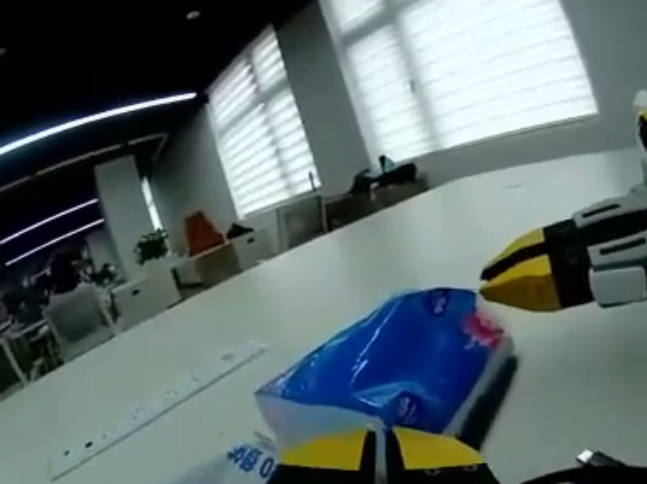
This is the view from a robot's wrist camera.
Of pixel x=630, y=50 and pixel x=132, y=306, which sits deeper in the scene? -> Pixel x=132, y=306.
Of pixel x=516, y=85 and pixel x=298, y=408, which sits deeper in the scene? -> Pixel x=516, y=85.
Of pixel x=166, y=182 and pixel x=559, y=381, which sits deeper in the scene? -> Pixel x=166, y=182.
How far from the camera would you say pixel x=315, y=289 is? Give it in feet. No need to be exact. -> ~2 feet.
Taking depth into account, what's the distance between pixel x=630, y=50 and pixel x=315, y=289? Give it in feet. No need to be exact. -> ~7 feet.
